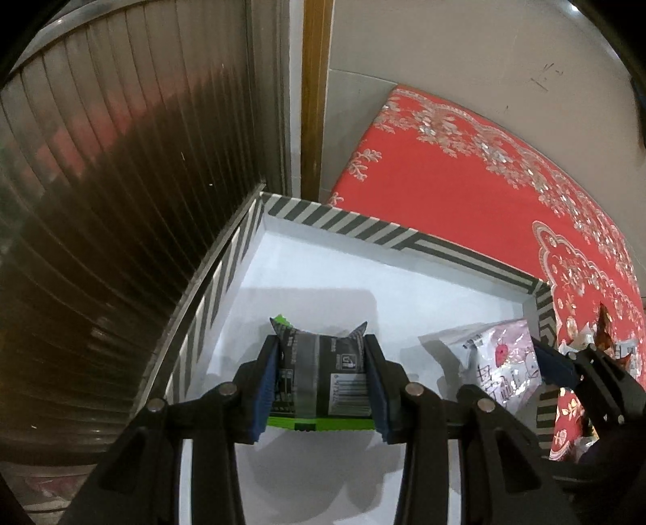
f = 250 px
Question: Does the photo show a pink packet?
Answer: yes

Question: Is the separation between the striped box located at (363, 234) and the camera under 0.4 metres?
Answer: yes

